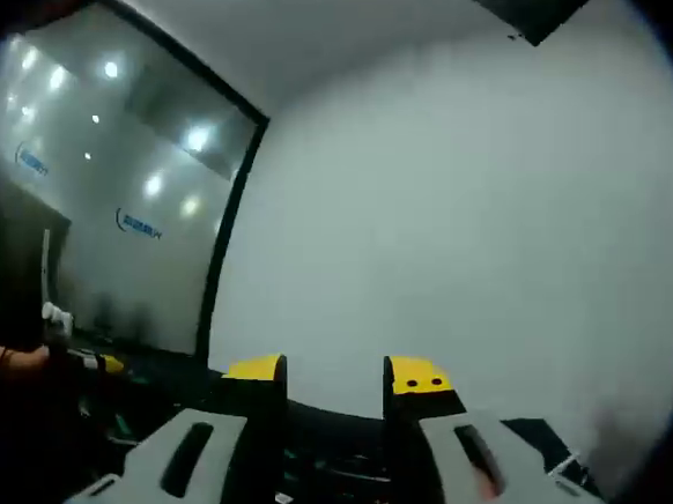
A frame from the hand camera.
### Determine whether the surface at (222, 369) is positioned at a distance of less than 51 cm from the camera. (Y/N)
N

### Determine whether the surface at (138, 201) is positioned at a distance of less than 40 cm from the camera. (Y/N)
N

### Determine whether the surface at (332, 87) is positioned at a distance of less than 90 cm from the camera. (Y/N)
N

### Determine whether the surface at (442, 199) is positioned at a distance of less than 32 cm from the camera. (Y/N)
N

